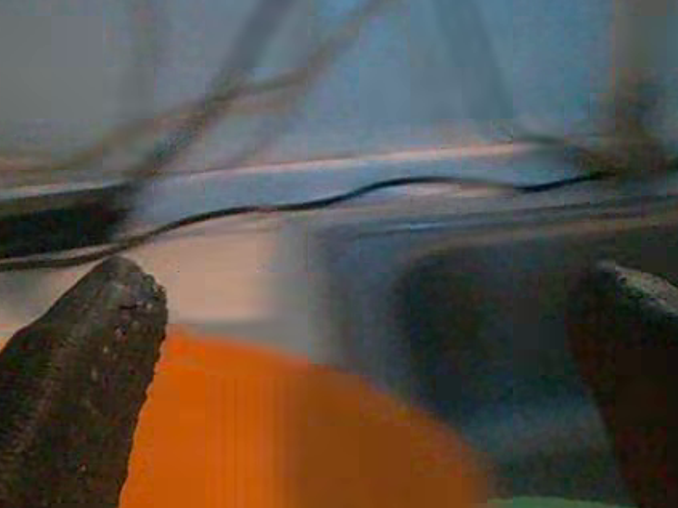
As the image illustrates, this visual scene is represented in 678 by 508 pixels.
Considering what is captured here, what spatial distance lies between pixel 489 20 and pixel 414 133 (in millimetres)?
104

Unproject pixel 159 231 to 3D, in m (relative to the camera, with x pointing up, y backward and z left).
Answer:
(0.017, -0.492, 0.137)

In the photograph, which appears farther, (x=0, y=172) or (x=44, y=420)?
(x=0, y=172)

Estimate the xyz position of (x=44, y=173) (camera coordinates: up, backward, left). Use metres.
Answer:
(0.063, -0.503, 0.232)

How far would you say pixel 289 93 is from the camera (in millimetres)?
509

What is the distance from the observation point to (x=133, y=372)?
3.40 inches

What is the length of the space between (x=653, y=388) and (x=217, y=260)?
392 mm

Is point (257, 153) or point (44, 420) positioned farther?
point (257, 153)

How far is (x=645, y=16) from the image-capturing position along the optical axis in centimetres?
49.3

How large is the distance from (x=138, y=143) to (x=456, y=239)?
253mm

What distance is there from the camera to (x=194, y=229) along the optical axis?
502 mm

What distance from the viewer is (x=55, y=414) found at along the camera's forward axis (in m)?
0.066

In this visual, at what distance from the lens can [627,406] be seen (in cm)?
8.7

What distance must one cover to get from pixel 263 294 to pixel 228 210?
0.119 meters

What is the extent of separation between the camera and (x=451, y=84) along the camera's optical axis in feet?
1.698

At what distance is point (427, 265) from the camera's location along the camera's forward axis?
0.454m

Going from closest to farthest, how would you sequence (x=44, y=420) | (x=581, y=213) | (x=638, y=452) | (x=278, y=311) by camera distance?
1. (x=44, y=420)
2. (x=638, y=452)
3. (x=278, y=311)
4. (x=581, y=213)

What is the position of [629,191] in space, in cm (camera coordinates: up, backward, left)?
(4.9, -52.4, -23.0)

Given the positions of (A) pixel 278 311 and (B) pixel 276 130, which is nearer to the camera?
(A) pixel 278 311

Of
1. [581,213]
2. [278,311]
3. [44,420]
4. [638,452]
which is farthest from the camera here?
[581,213]

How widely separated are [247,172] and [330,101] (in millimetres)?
88

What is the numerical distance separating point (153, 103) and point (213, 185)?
80 mm

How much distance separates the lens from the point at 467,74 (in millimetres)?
514
